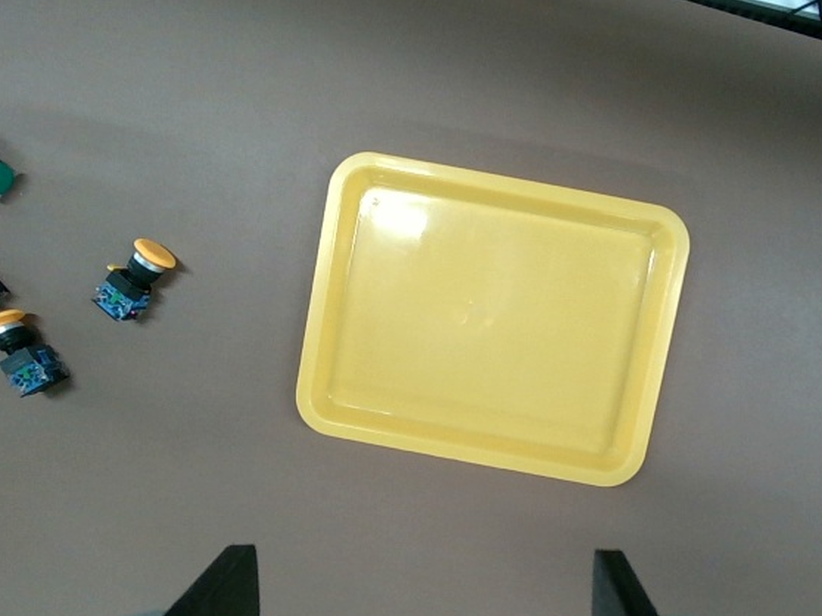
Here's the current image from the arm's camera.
Verify: width of the yellow tray > 10 centimetres? (yes/no)
yes
How far is the green button @ column 5, row 182 from where the picture was taken? Round it. Say it as you would aloud.
fifty-four centimetres
